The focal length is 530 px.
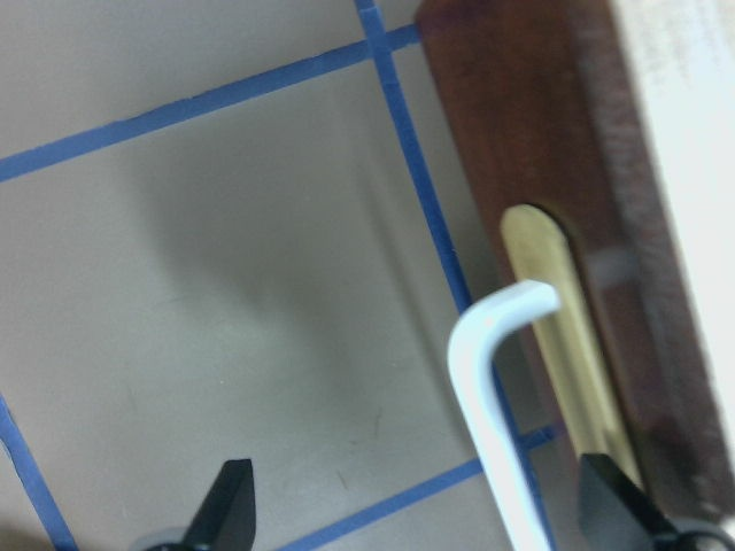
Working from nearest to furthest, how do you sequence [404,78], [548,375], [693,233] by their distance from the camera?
[693,233] < [548,375] < [404,78]

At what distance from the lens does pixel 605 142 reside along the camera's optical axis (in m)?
0.113

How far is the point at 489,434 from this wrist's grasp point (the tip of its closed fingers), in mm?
33

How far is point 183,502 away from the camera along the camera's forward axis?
28.1cm

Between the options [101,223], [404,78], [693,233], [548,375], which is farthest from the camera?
[404,78]

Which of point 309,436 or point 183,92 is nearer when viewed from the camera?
point 183,92

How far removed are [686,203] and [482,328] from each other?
0.055 meters

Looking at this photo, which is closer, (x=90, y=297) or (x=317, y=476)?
(x=90, y=297)

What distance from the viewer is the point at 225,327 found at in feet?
0.905

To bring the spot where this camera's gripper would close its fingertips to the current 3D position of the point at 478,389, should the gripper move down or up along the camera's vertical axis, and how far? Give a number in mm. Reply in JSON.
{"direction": "up", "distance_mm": 29}

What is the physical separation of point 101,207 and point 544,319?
214 millimetres

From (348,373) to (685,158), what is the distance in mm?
215

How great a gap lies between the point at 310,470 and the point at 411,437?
59 mm

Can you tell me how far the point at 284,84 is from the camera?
27.0cm

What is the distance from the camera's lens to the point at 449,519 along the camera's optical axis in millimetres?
311

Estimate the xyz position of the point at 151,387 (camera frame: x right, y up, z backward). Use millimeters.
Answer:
(-112, -56, -272)

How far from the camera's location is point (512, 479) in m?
0.142

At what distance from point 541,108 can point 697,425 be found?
0.273 feet

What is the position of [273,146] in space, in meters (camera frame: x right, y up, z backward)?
(-0.049, 0.067, -0.272)

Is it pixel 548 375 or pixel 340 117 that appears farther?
pixel 340 117

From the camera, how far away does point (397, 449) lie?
0.985 ft

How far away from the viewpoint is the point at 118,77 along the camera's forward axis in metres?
0.256

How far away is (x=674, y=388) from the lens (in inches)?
4.74

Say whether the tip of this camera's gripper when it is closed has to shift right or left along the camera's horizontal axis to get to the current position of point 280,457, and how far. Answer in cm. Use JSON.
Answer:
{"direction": "left", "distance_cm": 6.1}

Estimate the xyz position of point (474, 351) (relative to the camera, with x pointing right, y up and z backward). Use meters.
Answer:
(0.027, -0.019, -0.137)

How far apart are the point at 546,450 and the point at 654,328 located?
0.729 feet

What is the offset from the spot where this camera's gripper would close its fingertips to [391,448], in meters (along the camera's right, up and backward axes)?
(-0.001, -0.039, -0.139)
